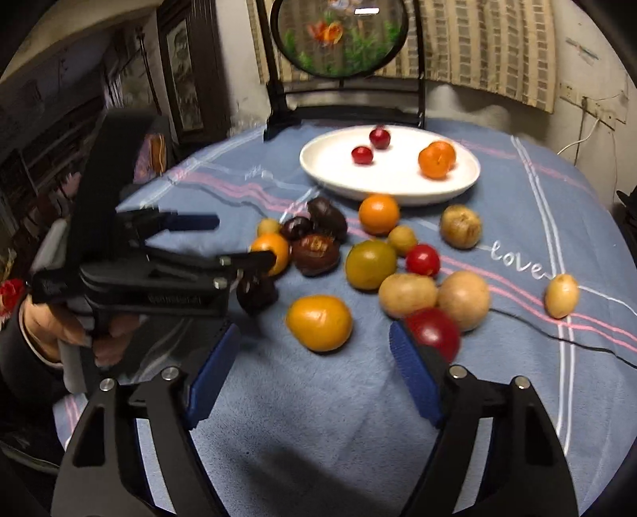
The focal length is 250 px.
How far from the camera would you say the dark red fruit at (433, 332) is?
12.3 centimetres.
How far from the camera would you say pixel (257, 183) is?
32.6 centimetres.
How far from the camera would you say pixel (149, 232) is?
16.4 centimetres.
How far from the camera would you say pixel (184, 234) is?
27.8 centimetres.
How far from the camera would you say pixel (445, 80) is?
69.8 centimetres.
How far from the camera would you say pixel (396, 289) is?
15.3 centimetres.
